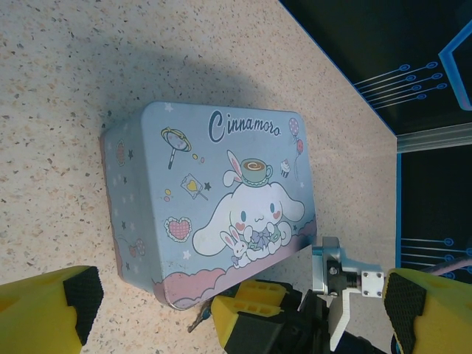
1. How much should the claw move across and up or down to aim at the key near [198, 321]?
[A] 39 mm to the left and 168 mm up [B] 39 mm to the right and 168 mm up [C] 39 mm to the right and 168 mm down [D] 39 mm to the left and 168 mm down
D
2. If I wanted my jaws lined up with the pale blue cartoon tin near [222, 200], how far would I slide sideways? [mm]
13 mm to the left
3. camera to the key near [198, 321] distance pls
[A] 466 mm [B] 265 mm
B
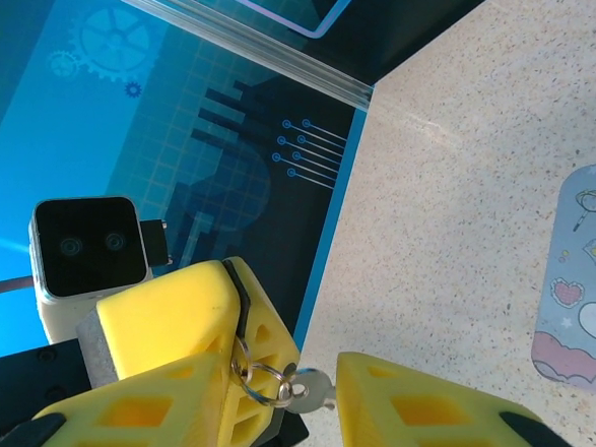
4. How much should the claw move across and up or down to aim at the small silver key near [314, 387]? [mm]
9 mm to the right and 5 mm down
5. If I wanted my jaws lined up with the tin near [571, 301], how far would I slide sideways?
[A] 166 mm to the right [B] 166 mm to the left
A
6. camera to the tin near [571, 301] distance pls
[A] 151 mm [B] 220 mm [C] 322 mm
B
